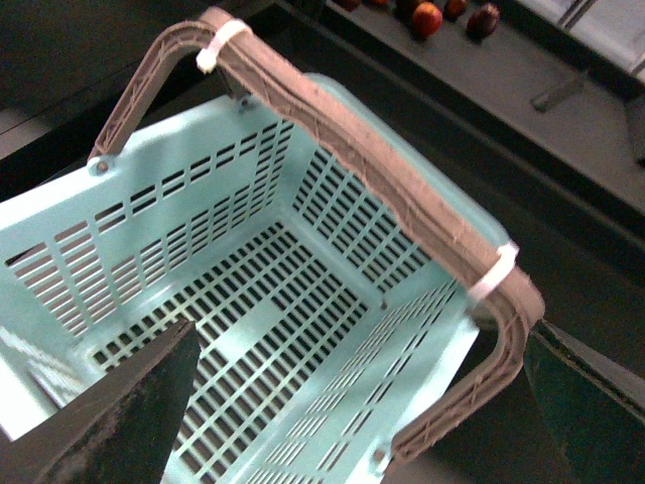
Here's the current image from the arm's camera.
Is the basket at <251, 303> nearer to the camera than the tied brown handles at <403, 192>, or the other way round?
The tied brown handles is closer to the camera.
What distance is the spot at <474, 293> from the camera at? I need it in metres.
The camera is 0.203 m from the spot at <474, 293>.
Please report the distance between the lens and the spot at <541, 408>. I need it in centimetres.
That's 9.5 cm.
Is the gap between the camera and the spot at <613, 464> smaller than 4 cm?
nope
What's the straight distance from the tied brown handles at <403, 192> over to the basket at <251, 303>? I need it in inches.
Best guess: 12.4 in.
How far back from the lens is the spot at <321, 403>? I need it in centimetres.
I'd estimate 41.0 cm.
